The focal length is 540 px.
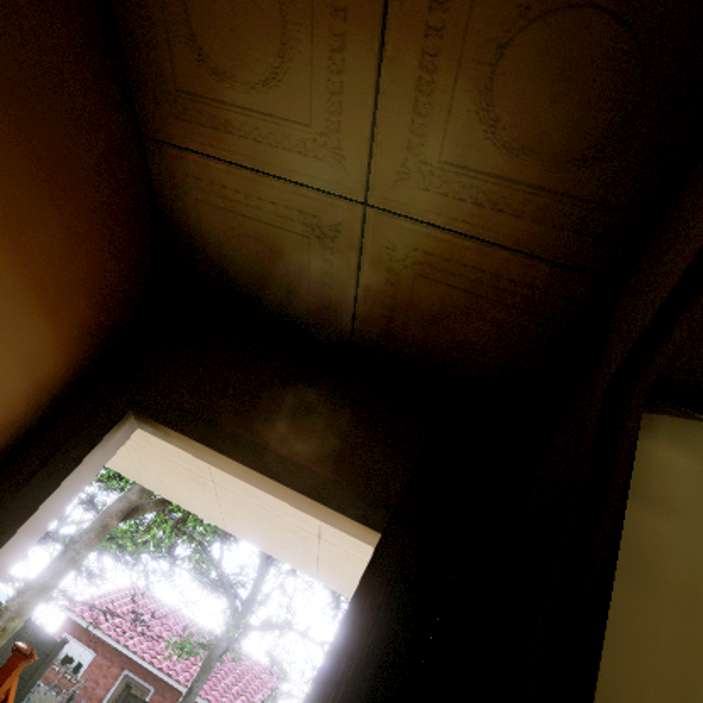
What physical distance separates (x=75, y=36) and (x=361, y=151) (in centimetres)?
101

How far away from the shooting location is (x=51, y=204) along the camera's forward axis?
6.18ft

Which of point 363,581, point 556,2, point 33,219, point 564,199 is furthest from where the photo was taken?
point 33,219

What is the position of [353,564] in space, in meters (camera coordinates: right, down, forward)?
(0.00, 1.69, 4.25)

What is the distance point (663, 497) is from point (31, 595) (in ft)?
38.1

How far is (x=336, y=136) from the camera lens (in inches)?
71.1

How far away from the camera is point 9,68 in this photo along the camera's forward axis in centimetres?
158

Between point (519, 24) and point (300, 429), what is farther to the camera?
point (300, 429)

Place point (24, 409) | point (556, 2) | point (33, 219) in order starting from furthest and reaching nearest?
point (24, 409) > point (33, 219) > point (556, 2)

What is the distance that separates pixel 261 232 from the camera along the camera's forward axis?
2244mm

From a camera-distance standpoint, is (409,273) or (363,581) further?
(409,273)

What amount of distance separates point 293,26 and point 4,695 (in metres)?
4.20

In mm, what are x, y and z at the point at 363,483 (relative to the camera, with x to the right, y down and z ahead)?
(40, 541, 2198)

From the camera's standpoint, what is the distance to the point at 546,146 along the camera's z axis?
1.56 metres

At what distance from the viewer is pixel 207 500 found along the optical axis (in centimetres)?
479

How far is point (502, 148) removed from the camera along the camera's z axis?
63.3 inches

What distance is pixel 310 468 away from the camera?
2.21 meters

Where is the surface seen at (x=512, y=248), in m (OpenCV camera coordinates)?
(0.51, -0.33, 1.81)

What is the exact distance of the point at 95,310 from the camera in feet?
7.48

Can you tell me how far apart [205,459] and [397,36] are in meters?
1.74

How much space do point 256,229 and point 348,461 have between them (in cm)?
104

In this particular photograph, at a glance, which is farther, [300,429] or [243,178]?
[300,429]

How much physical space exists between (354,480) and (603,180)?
137 centimetres
